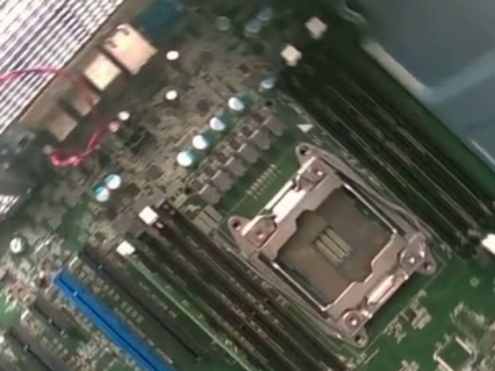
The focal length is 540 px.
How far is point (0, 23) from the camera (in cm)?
19.7
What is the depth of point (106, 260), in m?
0.300
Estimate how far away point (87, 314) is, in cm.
29.4
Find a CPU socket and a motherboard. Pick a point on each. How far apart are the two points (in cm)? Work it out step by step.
CPU socket: at (335, 243), depth ~ 30.0 cm
Motherboard: at (265, 231), depth ~ 29.5 cm
Difference across the image ~ 4.0 cm
Depth difference = 30.0 - 29.5 = 0.5 cm
Straight-line distance = sqrt(difference across the image**2 + depth difference**2) = sqrt(4.0**2 + 0.5**2) = 4.0 cm
